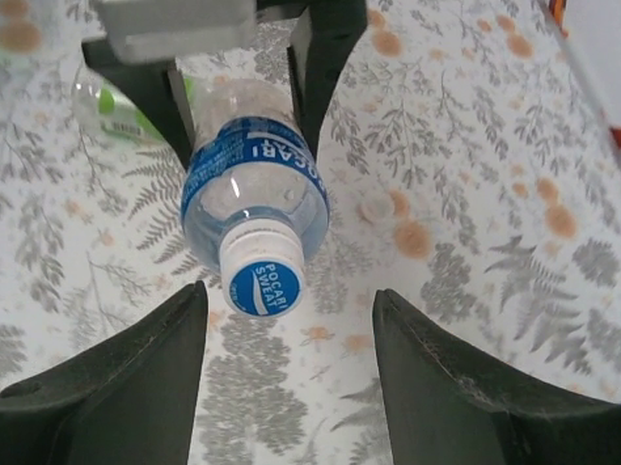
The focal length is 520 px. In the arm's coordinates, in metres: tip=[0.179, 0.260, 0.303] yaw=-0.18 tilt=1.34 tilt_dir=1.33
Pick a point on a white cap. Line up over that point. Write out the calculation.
White cap: pixel (262, 258)
Spot straight below the gripper: (193, 417)
Gap right in the image: about -0.005 m, ignoring height (the point only appears right of the landing spot because of the viewpoint)
Gap up in the image: about 0.019 m
Image right, in the arm's axes = (cos(yaw), sin(yaw)) = (cos(-0.18), sin(-0.18)) = (0.984, -0.179)
Image up, in the arm's axes = (-sin(yaw), cos(yaw)) = (0.179, 0.984)
Move = gap right * image right + gap up * image up = -0.005 * (0.984, -0.179) + 0.019 * (0.179, 0.984) = (-0.002, 0.020) m
Target = tip + move = (0.179, 0.260) + (-0.002, 0.020) = (0.177, 0.280) m
Distance to move = sqrt((-0.002)^2 + 0.020^2) = 0.02010 m
Lined up to begin with (within 0.02 m)? 0.02010 >= 0.02, so no
